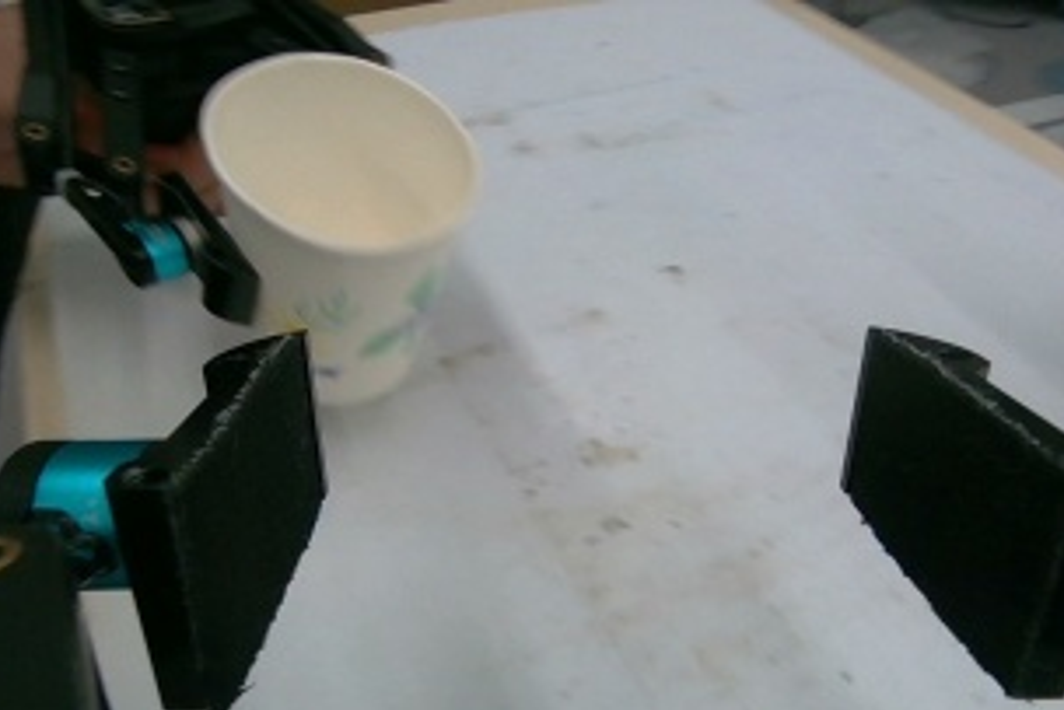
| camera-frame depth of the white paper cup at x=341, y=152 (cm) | 22.2 |
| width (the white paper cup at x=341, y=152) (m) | 0.067 |
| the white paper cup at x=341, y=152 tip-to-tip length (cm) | 10.2 |
